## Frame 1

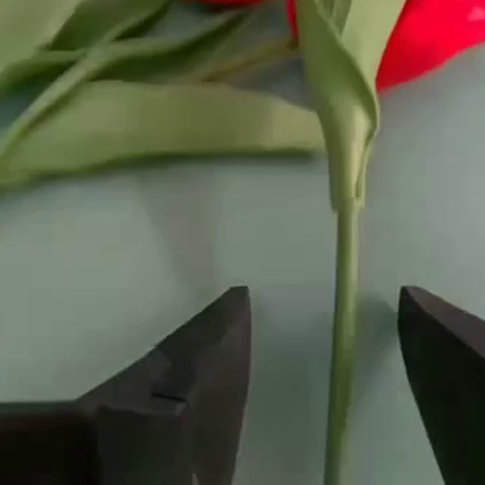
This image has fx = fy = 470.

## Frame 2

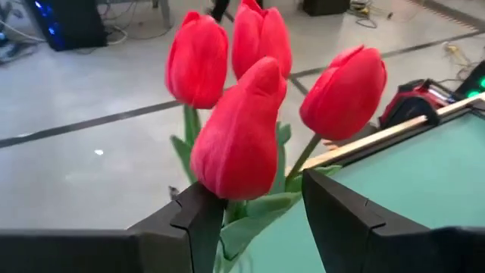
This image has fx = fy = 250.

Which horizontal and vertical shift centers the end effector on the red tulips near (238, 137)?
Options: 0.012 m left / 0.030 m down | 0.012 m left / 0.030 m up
0.012 m left / 0.030 m up
